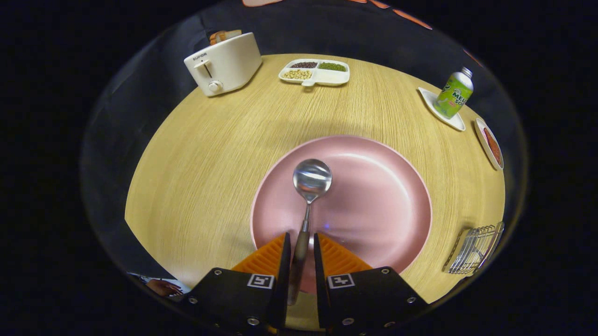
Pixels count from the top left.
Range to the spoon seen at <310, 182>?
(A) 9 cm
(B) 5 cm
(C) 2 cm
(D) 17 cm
D

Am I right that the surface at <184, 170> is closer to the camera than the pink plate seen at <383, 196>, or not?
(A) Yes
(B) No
B

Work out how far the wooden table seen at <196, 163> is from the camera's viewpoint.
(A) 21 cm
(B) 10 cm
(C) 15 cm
A

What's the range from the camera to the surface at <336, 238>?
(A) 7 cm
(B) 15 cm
B

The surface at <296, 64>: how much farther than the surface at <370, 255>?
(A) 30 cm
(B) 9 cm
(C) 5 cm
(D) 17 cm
D

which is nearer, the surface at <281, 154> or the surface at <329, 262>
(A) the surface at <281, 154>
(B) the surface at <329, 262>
B

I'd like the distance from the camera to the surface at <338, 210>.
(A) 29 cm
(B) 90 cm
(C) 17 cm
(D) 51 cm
C

